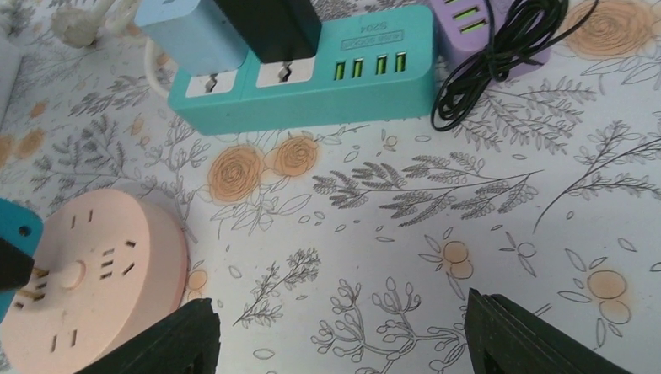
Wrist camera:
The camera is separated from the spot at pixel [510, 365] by 7.9 centimeters.
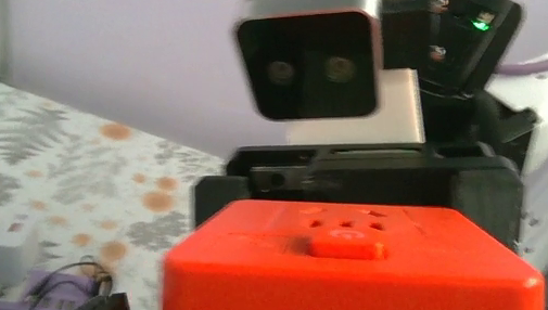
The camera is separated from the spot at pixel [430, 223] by 9.1 centimeters.
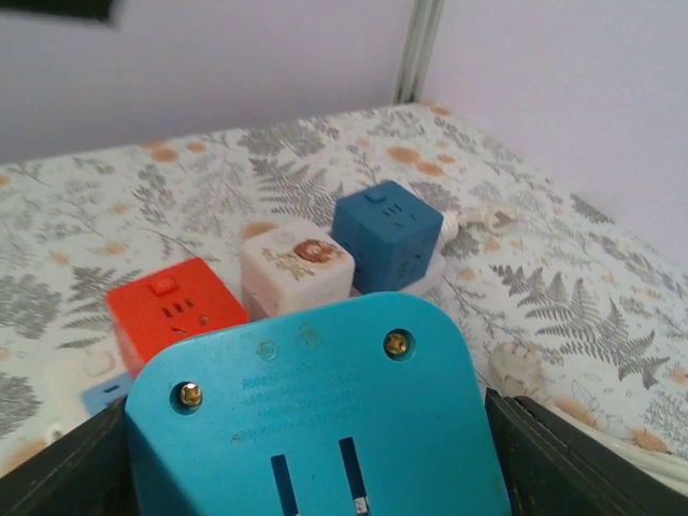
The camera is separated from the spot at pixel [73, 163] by 47.3 centimeters.
